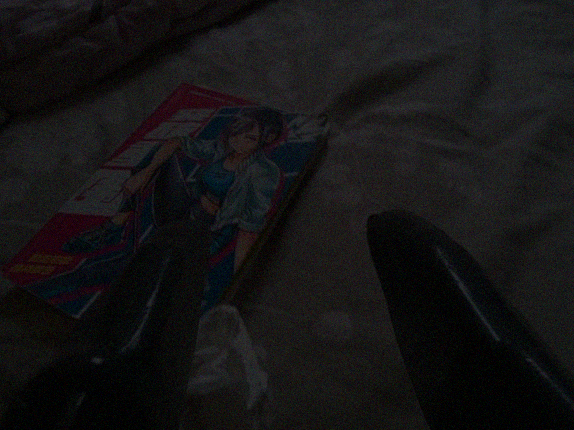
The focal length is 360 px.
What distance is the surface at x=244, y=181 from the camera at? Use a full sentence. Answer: The surface at x=244, y=181 has a depth from the camera of 252 mm.
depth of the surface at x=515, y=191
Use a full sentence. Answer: The estimated depth of the surface at x=515, y=191 from the camera is 252 mm.
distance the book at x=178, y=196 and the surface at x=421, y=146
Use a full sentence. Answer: From the book at x=178, y=196 to the surface at x=421, y=146 it is 188 mm.
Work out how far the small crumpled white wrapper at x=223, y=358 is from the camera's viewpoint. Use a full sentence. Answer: Looking through the camera, the small crumpled white wrapper at x=223, y=358 is about 175 mm away.
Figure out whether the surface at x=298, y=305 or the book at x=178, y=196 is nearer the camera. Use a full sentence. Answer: Looking at the book at x=178, y=196 and the surface at x=298, y=305, the camera sits closer to the surface at x=298, y=305.
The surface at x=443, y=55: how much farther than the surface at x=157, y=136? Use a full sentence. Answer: From the camera, the surface at x=443, y=55 is more distant than the surface at x=157, y=136 by 55 mm.
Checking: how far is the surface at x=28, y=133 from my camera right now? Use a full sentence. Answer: The image puts the surface at x=28, y=133 at a depth of 312 mm.
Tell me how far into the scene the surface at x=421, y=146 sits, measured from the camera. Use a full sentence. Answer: Judging by eye, the surface at x=421, y=146 is 281 mm from the camera.
